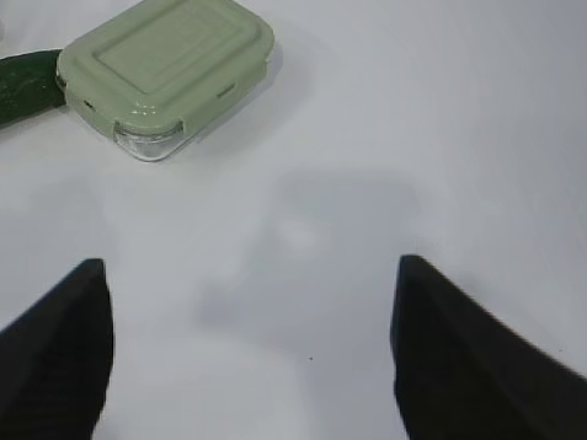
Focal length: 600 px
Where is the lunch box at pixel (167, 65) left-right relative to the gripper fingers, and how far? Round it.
Left 5 centimeters.
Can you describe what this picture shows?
A pale green lidded container sits on a white surface beside a partly visible dark green object, with black gripper fingers at the bottom of the view.
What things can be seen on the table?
A pale green lidded container and a dark green object
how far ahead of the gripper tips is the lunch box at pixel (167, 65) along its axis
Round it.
29 centimeters.
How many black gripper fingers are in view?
Two
